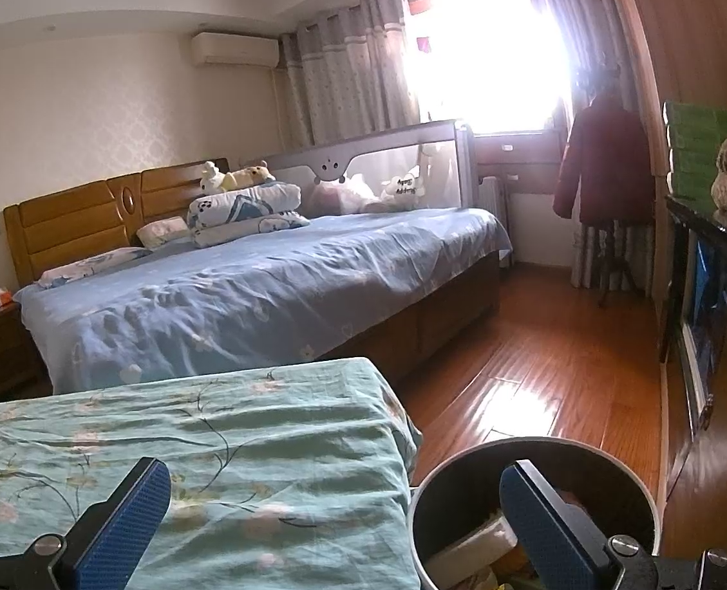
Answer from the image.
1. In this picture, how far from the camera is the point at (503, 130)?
~2.39 m
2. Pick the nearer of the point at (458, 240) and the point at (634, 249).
The point at (458, 240)
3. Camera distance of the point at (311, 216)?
~2.48 m
